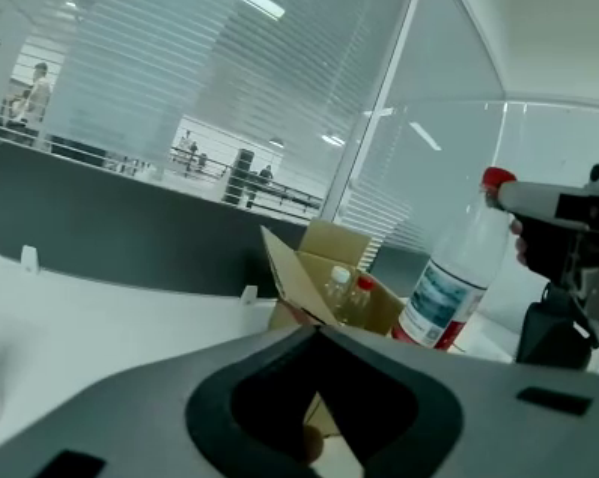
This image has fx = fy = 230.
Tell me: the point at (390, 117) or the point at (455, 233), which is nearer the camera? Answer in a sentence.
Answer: The point at (455, 233) is nearer.
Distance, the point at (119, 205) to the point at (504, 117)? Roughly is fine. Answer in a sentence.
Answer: I'd say 2259mm.
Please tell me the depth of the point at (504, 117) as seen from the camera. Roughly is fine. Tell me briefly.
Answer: Somewhere near 1190mm.
